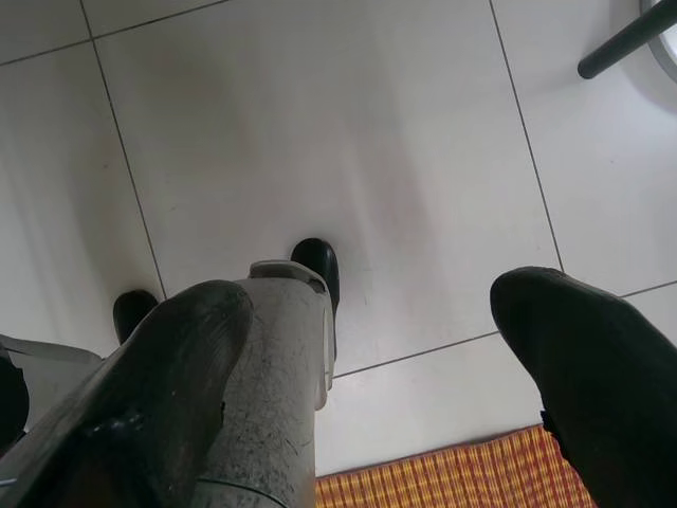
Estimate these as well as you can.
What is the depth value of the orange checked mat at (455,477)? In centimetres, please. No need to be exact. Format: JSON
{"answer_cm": 60}
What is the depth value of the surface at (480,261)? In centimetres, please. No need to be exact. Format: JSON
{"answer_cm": 60}
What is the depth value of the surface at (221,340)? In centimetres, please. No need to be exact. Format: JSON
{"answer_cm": 8}
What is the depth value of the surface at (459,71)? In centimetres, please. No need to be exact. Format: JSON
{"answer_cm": 58}
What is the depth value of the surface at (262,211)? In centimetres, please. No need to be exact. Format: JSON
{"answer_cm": 59}
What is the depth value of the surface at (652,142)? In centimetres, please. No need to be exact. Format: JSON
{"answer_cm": 59}
